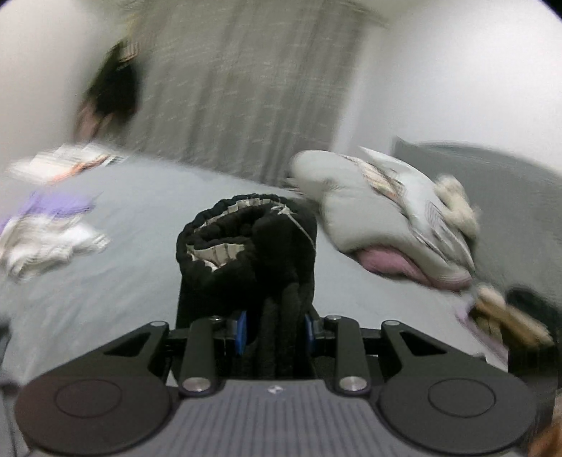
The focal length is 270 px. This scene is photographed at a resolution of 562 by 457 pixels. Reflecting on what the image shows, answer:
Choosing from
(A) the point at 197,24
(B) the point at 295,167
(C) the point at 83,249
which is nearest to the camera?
(C) the point at 83,249

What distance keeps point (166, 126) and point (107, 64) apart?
0.917m

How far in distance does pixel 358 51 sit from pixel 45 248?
10.350ft

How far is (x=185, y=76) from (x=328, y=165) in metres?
1.944

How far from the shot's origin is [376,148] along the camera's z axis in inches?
90.74

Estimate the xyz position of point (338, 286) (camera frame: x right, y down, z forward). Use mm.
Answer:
(145, 147, 656)

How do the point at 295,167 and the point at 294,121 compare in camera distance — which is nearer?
the point at 295,167

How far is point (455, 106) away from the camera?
1416mm

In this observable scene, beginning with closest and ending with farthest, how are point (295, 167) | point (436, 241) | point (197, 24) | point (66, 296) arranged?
point (66, 296)
point (436, 241)
point (295, 167)
point (197, 24)

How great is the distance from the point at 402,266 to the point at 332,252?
0.244 meters

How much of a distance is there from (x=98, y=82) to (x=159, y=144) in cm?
91.3

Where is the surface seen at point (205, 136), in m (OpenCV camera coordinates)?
(-0.724, -0.897, 2.422)

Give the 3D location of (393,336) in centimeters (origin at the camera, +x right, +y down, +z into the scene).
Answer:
(3.9, 3.7, 8.2)

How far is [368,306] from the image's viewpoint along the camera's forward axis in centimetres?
60.4

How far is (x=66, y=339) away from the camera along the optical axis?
0.765ft

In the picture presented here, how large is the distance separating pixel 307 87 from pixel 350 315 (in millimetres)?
2530

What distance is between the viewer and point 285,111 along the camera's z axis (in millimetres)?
2507

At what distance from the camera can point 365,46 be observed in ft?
7.851

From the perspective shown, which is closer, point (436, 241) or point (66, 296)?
point (66, 296)

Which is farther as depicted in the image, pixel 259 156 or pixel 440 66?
pixel 259 156

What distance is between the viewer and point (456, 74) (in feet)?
4.606

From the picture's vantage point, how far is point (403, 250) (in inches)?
32.37

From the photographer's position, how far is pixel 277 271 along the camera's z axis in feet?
0.423
